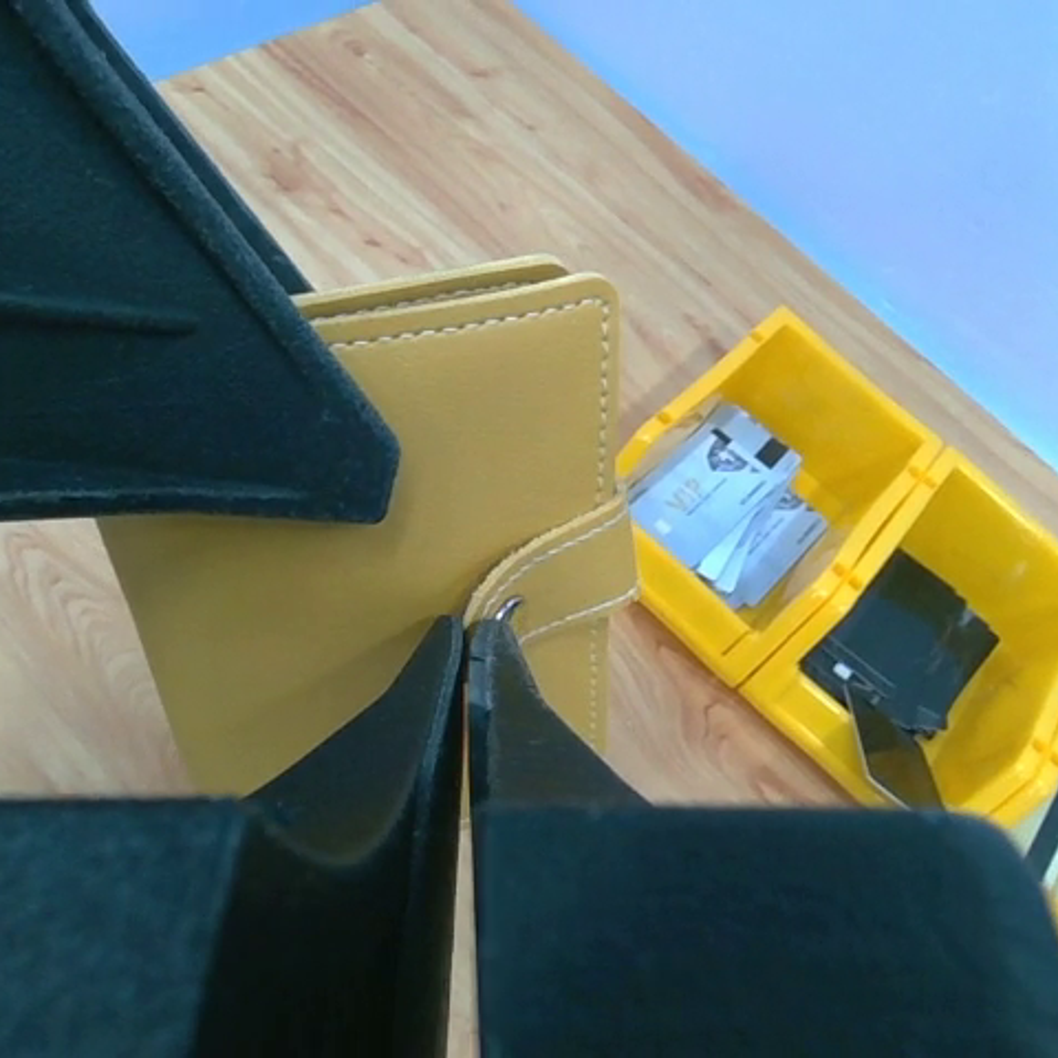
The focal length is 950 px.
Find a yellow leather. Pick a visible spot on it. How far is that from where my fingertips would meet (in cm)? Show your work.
Where the fingertips would meet: at (475, 648), depth ≈ 14.9 cm
Yellow leather: at (285, 607), depth ≈ 14.1 cm
Forward = object depth − fingertip depth = 14.1 − 14.9 = -0.8 cm
Right of the fingertips ≈ -2.8 cm
Down from the fingertips ≈ -0.7 cm
Straight-line distance = √(forward² + right² + down²) = √((-0.8)² + (-2.8)² + (-0.7)²) = 3.0 cm
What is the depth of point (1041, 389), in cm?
63.8
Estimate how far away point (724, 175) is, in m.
0.702
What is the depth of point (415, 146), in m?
0.627
